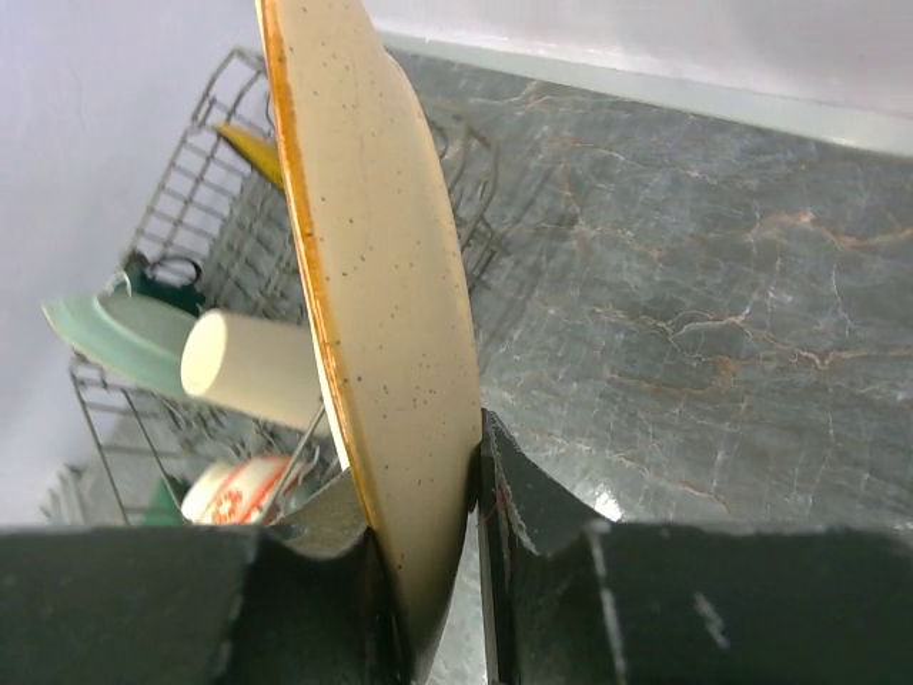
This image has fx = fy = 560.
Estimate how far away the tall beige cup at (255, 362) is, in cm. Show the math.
True size ≈ 6.5 cm
Opposite edges: (241, 411), (268, 322)
Apparent size = sqrt((268 - 241)^2 + (411 - 322)^2) = 93 px
Distance = focal length * true size / apparent size = 560 * 6.5 / 93 = 39.1 cm
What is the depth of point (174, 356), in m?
0.450
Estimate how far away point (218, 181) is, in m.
0.705
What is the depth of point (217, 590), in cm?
3.2
